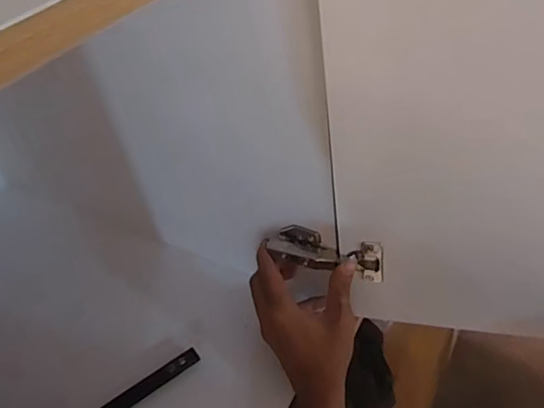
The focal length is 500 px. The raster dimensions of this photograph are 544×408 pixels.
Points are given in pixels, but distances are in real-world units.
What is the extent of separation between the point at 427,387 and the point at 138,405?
175.1cm

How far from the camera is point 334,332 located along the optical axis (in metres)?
0.479

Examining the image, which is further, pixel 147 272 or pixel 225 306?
pixel 147 272

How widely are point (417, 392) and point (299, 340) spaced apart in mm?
1662

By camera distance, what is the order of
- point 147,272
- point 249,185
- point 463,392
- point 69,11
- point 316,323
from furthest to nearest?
point 463,392, point 147,272, point 249,185, point 316,323, point 69,11

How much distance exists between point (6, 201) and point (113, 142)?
0.386m

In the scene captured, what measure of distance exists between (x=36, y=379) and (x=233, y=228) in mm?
323

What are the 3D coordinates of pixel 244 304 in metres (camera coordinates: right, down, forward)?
(-0.030, 0.114, 0.590)

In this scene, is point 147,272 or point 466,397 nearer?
point 147,272

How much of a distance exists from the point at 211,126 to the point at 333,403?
0.995 feet

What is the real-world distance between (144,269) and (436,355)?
1.729 metres

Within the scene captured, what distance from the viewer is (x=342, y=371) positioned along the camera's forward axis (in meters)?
0.479

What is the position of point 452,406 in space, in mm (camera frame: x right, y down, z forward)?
(896, 1003, 2441)

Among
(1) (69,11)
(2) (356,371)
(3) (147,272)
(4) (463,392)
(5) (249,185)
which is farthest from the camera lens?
(4) (463,392)

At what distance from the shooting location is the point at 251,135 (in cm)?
54.5

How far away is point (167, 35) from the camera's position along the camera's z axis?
0.498m

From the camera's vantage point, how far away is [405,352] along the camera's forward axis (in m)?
1.952

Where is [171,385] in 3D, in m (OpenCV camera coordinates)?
(-0.099, 0.182, 0.531)

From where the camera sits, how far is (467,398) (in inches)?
97.47

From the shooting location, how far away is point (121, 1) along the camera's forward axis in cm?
20.8

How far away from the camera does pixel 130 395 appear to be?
53.0 centimetres

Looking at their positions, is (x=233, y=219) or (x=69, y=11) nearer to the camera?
(x=69, y=11)

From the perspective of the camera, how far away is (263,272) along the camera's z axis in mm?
514
